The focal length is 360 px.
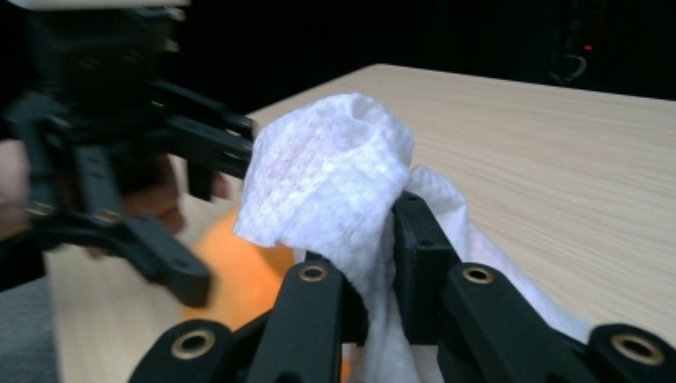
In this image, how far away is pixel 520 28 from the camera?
1.479 m

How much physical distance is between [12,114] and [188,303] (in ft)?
0.424

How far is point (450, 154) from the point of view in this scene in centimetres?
37.7

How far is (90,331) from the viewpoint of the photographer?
9.91 inches

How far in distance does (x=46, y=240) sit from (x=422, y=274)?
0.460ft

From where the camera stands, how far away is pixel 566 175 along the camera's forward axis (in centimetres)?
31.4

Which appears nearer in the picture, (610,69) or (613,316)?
(613,316)

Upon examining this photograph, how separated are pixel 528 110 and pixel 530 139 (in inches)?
3.20

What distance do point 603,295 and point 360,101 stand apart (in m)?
0.213

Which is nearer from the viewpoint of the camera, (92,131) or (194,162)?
(92,131)

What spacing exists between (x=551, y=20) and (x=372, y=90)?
4.133ft

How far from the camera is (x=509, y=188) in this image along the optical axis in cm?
31.1

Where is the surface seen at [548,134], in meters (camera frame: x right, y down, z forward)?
(0.226, -0.061, 0.379)

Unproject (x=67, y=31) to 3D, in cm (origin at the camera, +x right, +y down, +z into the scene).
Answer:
(-11.5, -6.8, 14.9)

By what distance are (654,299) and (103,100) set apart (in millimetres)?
319

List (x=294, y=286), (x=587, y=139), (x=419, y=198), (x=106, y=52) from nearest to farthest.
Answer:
(x=294, y=286)
(x=419, y=198)
(x=106, y=52)
(x=587, y=139)

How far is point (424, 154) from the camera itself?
386mm

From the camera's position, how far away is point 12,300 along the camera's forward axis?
130.2 centimetres

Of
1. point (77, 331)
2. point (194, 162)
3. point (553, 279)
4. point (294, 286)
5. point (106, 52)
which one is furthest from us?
point (77, 331)

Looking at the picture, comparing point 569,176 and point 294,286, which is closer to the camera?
point 294,286

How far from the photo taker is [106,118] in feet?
0.560

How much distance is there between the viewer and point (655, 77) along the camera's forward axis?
1.426 m

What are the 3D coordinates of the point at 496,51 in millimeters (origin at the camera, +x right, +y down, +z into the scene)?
(705, -626, 1569)
